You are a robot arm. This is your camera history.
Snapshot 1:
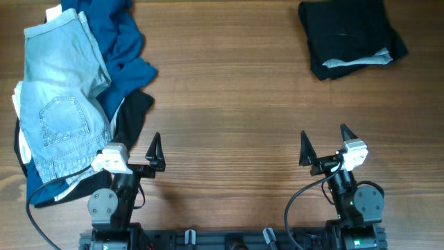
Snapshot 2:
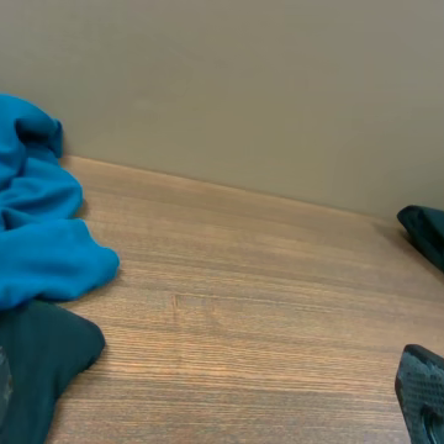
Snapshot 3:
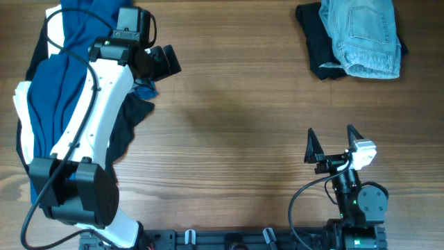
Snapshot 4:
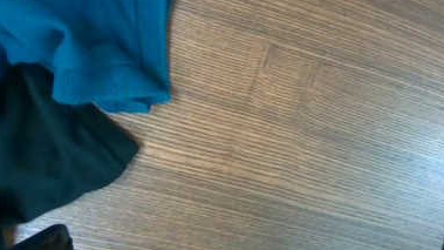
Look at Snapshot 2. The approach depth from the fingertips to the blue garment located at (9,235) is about 23 centimeters.
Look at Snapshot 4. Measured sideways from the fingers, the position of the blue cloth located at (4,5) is 12 centimeters left.
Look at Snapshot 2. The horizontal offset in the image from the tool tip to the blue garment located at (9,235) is 17 centimeters left.
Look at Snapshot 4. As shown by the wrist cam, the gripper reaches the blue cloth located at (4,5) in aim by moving up.
